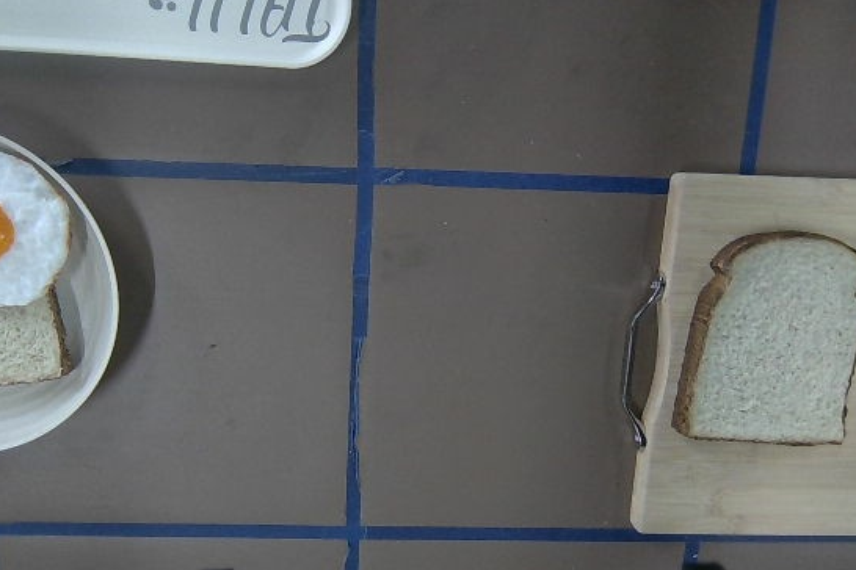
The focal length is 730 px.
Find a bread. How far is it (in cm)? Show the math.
Location: (778, 323)
Opposite edges: (755, 440), (795, 232)
Apparent span = √((795 - 755)² + (440 - 232)²) = 212 px
Real span ≈ 13.1 cm
Distance from the camera = focal length · real span / apparent span = 730 · 13.1 / 212 = 45.1 cm
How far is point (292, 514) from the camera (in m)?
0.49
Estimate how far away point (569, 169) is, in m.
0.45
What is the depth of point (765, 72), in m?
0.44
